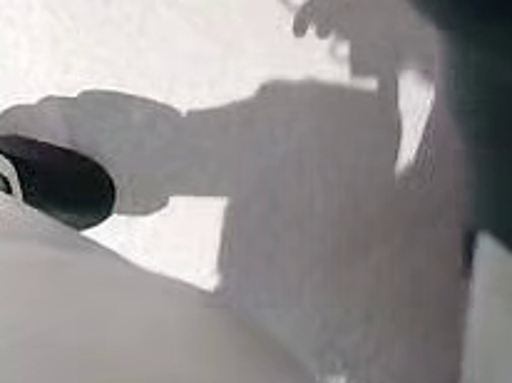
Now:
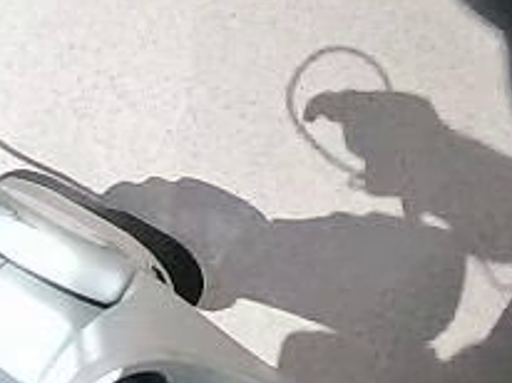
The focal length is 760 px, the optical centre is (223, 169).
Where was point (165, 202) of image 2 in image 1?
[67, 120]
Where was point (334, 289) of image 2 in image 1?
[260, 157]
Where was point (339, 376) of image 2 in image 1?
[288, 237]
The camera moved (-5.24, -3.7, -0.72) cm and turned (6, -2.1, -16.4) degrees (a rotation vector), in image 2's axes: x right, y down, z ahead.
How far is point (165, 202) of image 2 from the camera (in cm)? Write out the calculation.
In image 1: (67, 120)
Lens distortion: small
Without the rotation = (67, 120) rotated by (-6, 2.1, 16.4) degrees = (105, 161)
Shift in x = 105 - 165 = -60 px
Pixels from centre = 105 - 223 = -118 px
Depth = (focal length * move right - pixels from centre * move ahead) / shift = (760 * (-5.24) - (-118) * (-0.72)) / (-60) = (-3982.4 - 84.96) / (-60) = -4067.36 / (-60) = 67.8 cm
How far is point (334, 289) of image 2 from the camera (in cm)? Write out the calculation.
In image 1: (260, 157)
Lens distortion: small
Without the rotation = (260, 157) rotated by (-6, 2.1, 16.4) degrees = (278, 251)
Shift in x = 278 - 334 = -56 px
Pixels from centre = 278 - 223 = 55 px
Depth = (focal length * move right - pixels from centre * move ahead) / shift = (760 * (-5.24) - 55 * (-0.72)) / (-56) = (-3982.4 - (-39.6)) / (-56) = -3942.8 / (-56) = 70.4 cm
